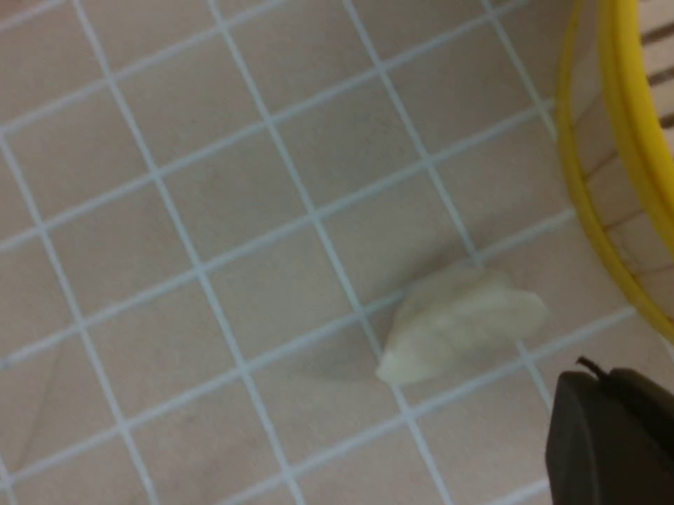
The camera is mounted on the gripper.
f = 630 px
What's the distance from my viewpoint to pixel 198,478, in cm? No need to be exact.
23 centimeters from the camera.

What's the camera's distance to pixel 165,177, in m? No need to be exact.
It's 0.25 meters away.

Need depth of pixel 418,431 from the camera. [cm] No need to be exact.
Approximately 23 centimeters.

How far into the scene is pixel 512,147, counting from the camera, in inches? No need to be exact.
That's 9 inches.

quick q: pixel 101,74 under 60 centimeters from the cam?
yep

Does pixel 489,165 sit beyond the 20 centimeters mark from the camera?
yep

